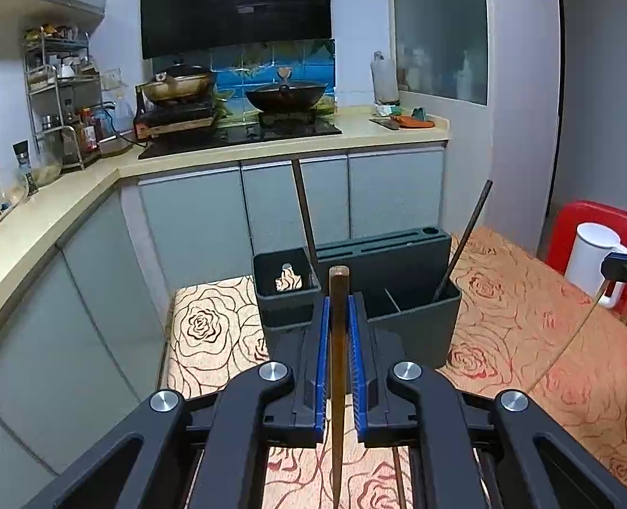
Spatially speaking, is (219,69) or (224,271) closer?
(224,271)

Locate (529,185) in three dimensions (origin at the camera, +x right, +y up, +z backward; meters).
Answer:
(0.751, 0.224, -1.014)

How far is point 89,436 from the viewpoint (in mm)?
605

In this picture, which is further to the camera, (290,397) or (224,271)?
(224,271)

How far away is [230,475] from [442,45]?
4.570 feet

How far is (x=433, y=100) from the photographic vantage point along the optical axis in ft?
3.977

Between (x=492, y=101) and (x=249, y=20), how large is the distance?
41.18 inches

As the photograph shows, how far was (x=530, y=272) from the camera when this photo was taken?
54.7cm

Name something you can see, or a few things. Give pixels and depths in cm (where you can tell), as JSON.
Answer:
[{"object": "brown chopstick", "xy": [337, 409]}, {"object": "rose-patterned table", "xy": [577, 389], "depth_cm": 31.9}, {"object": "dark grey utensil holder", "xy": [391, 297], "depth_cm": 35.8}]

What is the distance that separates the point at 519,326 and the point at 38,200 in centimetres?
123.2

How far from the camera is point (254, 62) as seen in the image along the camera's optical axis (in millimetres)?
1410

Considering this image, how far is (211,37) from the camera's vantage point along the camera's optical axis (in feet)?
4.005

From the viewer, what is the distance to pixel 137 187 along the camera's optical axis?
106.4 cm

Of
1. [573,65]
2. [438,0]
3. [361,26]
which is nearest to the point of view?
[438,0]

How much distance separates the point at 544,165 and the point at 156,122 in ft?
4.615

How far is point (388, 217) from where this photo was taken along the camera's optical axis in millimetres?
1296

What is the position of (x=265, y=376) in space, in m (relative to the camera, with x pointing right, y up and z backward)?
(-0.012, -0.030, -0.081)

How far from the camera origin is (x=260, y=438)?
65 millimetres
